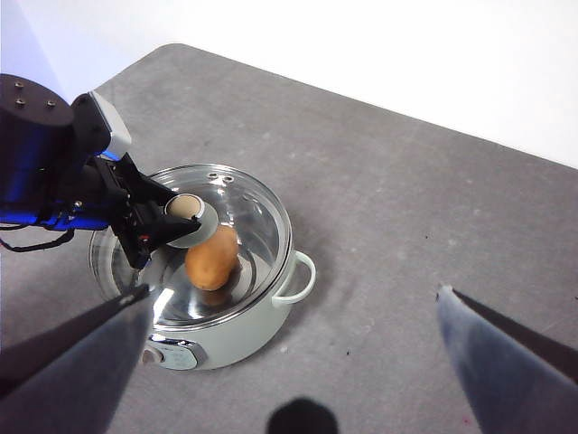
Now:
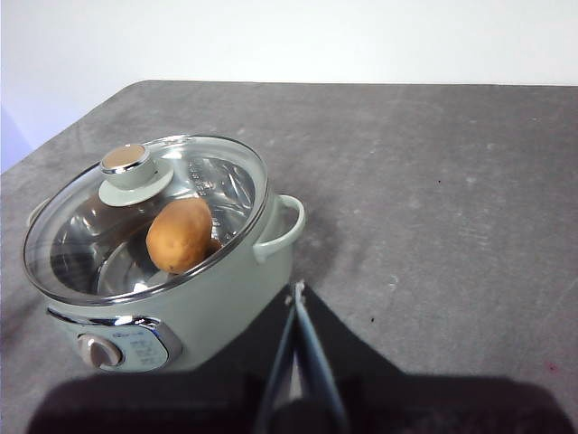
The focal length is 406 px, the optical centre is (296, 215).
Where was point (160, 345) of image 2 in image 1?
[193, 358]
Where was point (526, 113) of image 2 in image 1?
[515, 184]
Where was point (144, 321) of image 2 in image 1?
[184, 342]
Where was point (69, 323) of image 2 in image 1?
hidden
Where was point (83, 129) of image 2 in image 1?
[118, 91]
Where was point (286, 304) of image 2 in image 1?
on the gripper
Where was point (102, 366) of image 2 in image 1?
[148, 362]
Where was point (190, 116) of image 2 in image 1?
[220, 103]
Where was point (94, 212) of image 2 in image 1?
hidden
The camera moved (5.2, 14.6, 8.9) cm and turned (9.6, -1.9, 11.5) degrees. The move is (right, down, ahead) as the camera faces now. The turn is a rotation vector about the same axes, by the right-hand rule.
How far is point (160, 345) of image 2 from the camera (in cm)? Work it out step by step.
In image 1: (193, 358)
Lens distortion: small
With the camera's turn undone = (193, 358) rotated by (-9.6, 1.9, -11.5) degrees = (239, 457)
Disparity in y = 457 - 345 = 112 px
Pixels from centre = 457 - 215 = 242 px
Depth = (focal length × move down - pixels from centre × move ahead) / disparity = (406 × 14.6 - 242 × 8.9) / 112 = (5927.6 - 2153.8) / 112 = 3773.8 / 112 = 33.7 cm
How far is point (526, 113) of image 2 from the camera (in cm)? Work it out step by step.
In image 1: (515, 184)
Lens distortion: small
With the camera's turn undone = (515, 184) rotated by (-9.6, 1.9, -11.5) degrees = (527, 207)
Disparity in y = 207 - 113 = 94 px
Pixels from centre = 207 - 215 = -8 px
Depth = (focal length × move down - pixels from centre × move ahead) / disparity = (406 × 14.6 - (-8) × 8.9) / 94 = (5927.6 - (-71.2)) / 94 = 5998.8 / 94 = 63.8 cm
